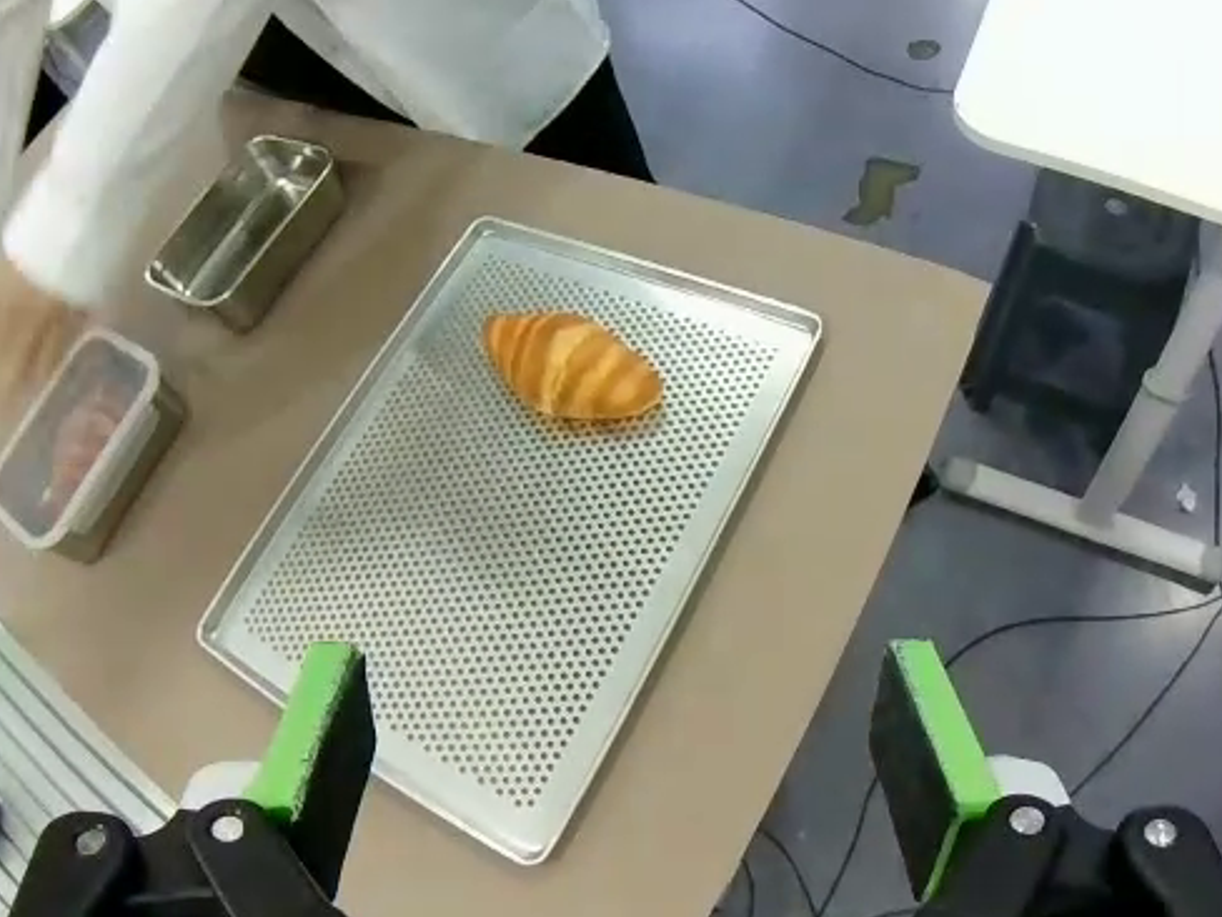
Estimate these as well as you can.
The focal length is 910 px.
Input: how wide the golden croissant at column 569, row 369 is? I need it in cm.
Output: About 7.6 centimeters across.
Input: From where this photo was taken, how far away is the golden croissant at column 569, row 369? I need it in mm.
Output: About 602 millimeters.
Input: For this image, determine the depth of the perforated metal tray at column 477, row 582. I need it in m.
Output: Around 0.585 meters.
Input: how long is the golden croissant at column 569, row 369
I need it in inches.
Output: My estimate is 4.6 inches.
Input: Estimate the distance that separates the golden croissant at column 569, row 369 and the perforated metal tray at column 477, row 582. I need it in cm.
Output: About 15.4 centimeters apart.
